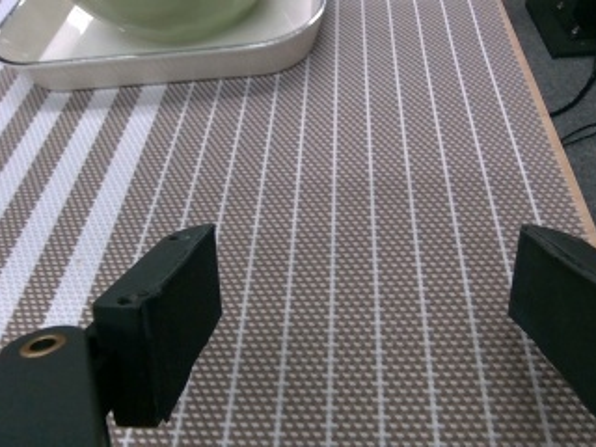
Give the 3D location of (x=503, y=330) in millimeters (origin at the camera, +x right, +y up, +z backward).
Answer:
(55, -29, -104)

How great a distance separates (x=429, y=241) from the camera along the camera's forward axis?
123 millimetres

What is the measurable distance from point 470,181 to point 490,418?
0.074 m

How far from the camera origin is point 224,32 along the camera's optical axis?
0.651ft

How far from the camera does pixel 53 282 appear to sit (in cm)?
13.7

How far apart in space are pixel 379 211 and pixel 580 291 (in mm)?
71

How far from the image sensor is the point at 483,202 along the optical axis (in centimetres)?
12.7

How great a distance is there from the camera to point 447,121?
0.149 m

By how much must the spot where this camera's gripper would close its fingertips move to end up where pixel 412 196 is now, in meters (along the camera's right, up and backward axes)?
(0.020, 0.016, -0.022)

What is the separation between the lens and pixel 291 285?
12.2 centimetres

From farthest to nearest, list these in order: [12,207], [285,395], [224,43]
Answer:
[224,43] > [12,207] > [285,395]

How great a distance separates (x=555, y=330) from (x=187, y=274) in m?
0.072

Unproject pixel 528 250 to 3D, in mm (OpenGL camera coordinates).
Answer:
(49, -6, -81)

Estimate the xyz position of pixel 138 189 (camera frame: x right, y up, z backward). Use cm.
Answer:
(-5.8, 1.3, -15.4)

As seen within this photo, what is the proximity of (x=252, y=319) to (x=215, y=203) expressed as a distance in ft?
0.150

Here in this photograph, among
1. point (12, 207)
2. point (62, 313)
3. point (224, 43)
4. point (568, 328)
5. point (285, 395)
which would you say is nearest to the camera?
point (568, 328)

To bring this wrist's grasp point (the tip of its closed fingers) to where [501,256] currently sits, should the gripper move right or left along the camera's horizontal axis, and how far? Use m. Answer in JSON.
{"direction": "right", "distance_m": 0.043}

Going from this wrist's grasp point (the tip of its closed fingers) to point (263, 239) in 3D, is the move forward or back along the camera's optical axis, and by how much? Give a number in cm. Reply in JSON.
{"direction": "forward", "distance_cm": 2.2}

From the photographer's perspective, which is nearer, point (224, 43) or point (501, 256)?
point (501, 256)

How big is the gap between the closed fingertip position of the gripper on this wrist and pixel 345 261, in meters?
0.014

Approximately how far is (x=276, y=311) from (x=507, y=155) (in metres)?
0.095

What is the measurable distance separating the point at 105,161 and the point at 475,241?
0.141 meters

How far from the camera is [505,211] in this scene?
124 millimetres

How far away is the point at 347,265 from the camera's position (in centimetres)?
12.3

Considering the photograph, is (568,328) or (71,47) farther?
(71,47)

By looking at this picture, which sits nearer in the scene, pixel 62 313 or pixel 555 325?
pixel 555 325

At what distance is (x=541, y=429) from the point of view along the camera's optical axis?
91mm
